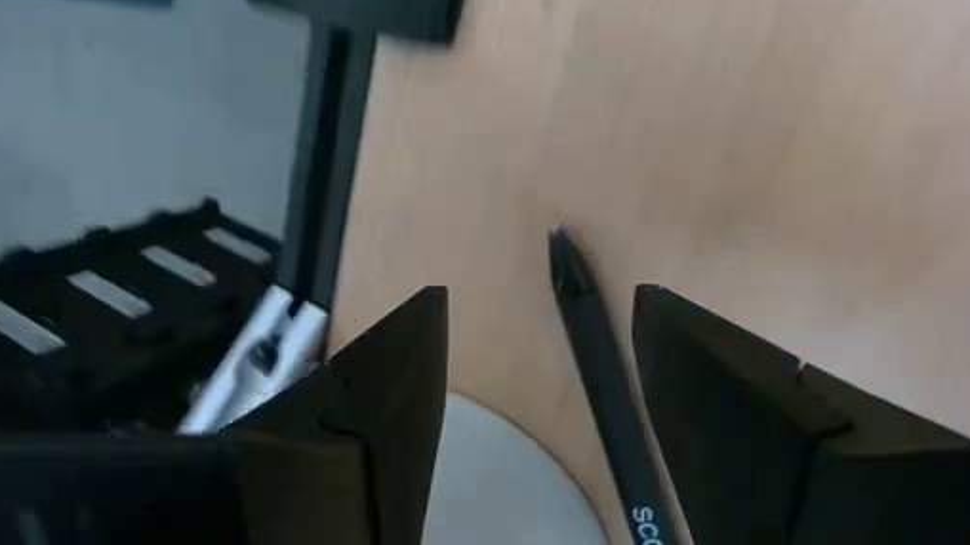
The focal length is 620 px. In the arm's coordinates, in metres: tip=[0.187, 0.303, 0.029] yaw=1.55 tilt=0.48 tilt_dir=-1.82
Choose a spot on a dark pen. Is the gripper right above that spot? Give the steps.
Dark pen: at (601, 383)
Where the gripper would land: (583, 263)
Error right in the picture ≈ 0.006 m
Error up in the picture ≈ -0.025 m
Picture right, in the arm's axes = (cos(yaw), sin(yaw)) = (cos(1.55), sin(1.55)) = (0.021, 1.000)
Picture up, in the arm's axes = (-sin(yaw), cos(yaw)) = (-1.000, 0.021)
Move = error right × picture right + error up × picture up = 0.006 × (0.021, 1.000) + (-0.025) × (-1.000, 0.021) = (0.025, 0.005) m
Target = tip + move = (0.187, 0.303) + (0.025, 0.005) = (0.212, 0.308) m
Length of the move = √(0.025² + 0.005²) = 0.025 m
Lined up (within 0.02 m)? 0.025 ≥ 0.02, so no
